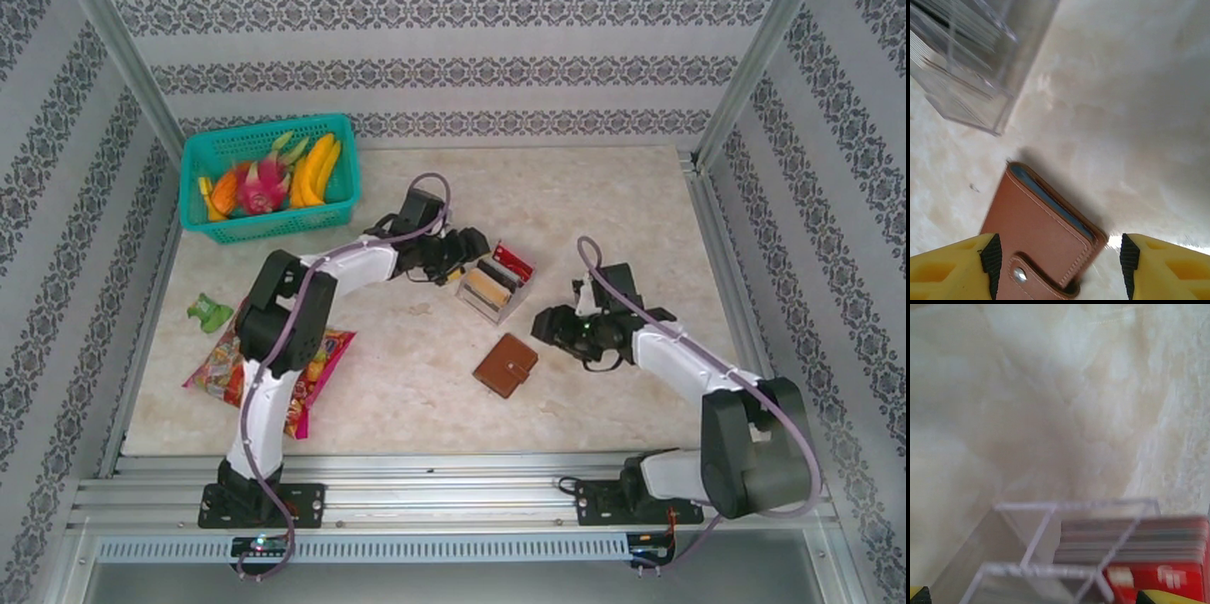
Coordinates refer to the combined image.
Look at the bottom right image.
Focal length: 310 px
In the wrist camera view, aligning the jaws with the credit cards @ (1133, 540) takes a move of 3.6 cm right and 0.8 cm up.
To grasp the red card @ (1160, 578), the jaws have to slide right.
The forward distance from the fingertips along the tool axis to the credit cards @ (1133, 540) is 2.2 cm.
